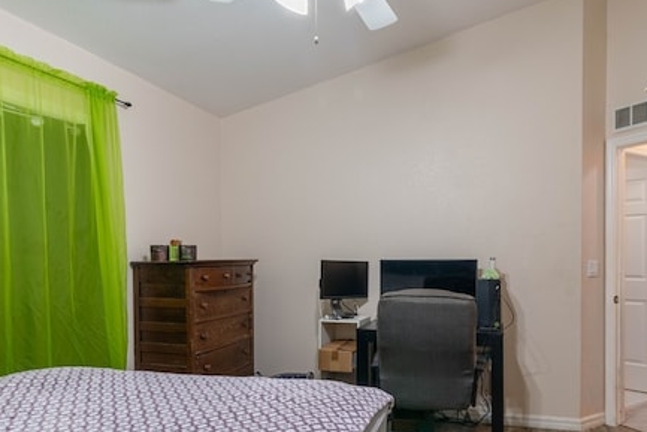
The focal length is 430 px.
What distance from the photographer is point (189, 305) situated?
2771 millimetres

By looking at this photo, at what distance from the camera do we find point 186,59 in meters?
3.05

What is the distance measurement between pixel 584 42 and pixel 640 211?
162 cm

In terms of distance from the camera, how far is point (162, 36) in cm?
279

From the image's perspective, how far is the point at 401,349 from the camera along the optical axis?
2.29 m

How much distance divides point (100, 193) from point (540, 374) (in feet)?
10.2

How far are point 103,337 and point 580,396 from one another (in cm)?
309

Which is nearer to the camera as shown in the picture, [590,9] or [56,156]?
[56,156]

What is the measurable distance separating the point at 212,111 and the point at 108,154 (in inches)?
51.5

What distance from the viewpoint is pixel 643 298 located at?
3.40 m

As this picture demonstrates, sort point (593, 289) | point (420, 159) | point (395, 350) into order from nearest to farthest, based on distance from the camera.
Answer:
point (395, 350) < point (593, 289) < point (420, 159)

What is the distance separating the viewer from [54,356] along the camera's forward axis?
234cm

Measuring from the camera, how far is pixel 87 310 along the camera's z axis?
8.36ft

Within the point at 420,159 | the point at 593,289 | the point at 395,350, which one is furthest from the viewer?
the point at 420,159

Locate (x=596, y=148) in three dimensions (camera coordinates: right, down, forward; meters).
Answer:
(1.96, -0.48, 2.90)

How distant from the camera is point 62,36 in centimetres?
263

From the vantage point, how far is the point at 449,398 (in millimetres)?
2218

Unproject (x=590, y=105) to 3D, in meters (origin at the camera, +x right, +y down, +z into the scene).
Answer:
(1.90, -0.78, 2.90)

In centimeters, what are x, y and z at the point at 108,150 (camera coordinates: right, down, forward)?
(-125, -37, 278)

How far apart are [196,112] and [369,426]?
3.10 m

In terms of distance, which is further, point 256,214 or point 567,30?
point 256,214

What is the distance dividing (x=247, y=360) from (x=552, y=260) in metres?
2.37
